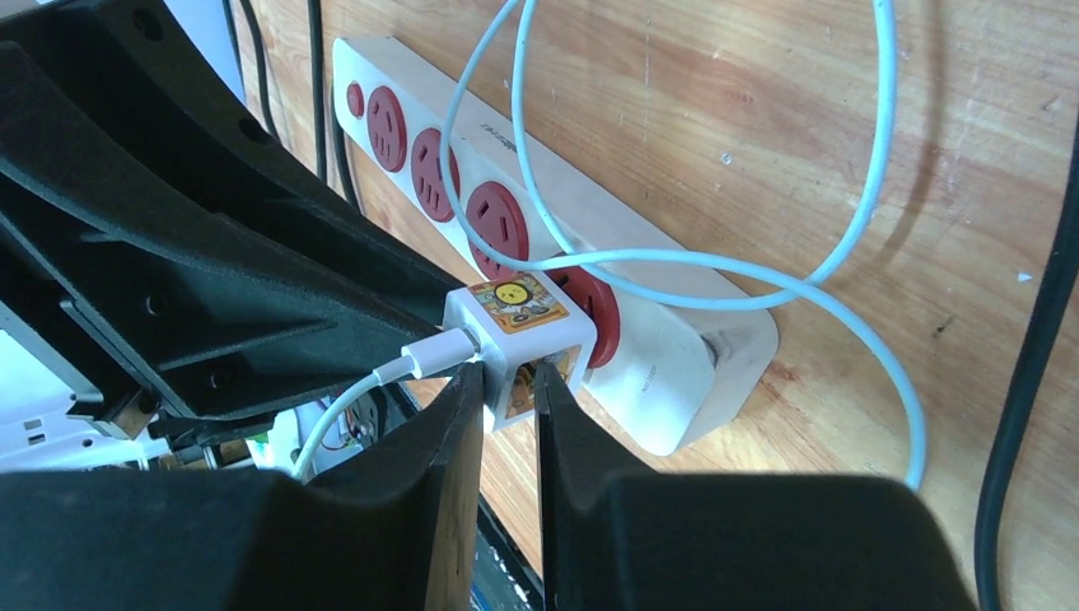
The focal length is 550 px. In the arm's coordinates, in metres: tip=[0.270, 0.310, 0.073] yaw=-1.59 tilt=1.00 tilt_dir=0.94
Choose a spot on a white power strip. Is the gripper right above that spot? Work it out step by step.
White power strip: pixel (672, 385)
Going straight down, the gripper lands at: (586, 347)
Gap right in the image ≈ 0.030 m
Gap up in the image ≈ 0.000 m
Image right, in the arm's axes = (cos(yaw), sin(yaw)) = (cos(-1.59), sin(-1.59)) = (-0.019, -1.000)
Image up, in the arm's axes = (-sin(yaw), cos(yaw)) = (1.000, -0.019)
Move = gap right × image right + gap up × image up = 0.030 × (-0.019, -1.000) + 0.000 × (1.000, -0.019) = (-0.001, -0.030) m
New position = tip + move = (0.270, 0.310) + (-0.001, -0.030) = (0.269, 0.280) m
Distance to move = √((-0.001)² + (-0.030)²) = 0.030 m
Lined up (within 0.02 m)? 0.030 ≥ 0.02, so no
